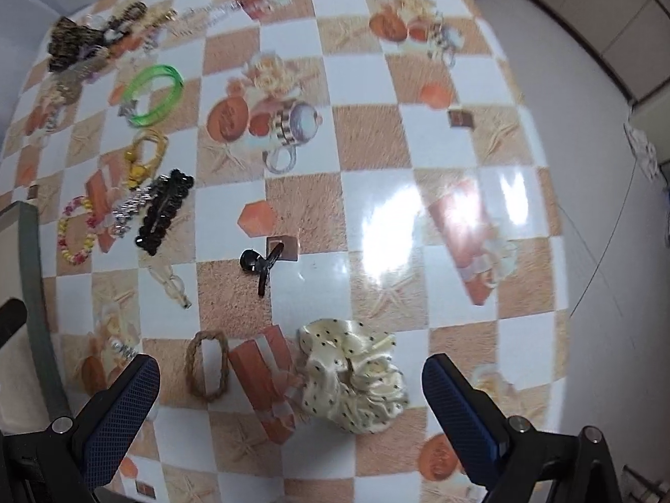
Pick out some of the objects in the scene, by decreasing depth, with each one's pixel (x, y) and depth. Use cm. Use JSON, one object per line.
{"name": "green bracelet", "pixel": [127, 108], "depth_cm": 29.0}
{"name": "silver bracelet", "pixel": [223, 10], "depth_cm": 28.5}
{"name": "pink yellow beaded bracelet", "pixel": [78, 258], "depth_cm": 28.5}
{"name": "silver bracelet", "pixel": [122, 215], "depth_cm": 27.9}
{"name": "yellow bracelet", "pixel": [138, 172], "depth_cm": 27.2}
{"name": "black hair clip", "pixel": [169, 196], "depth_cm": 26.4}
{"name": "brown hair tie", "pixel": [195, 388], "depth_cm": 25.6}
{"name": "black hair clip", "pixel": [250, 261], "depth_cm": 25.1}
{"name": "cream polka dot scrunchie", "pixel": [353, 382], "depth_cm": 21.3}

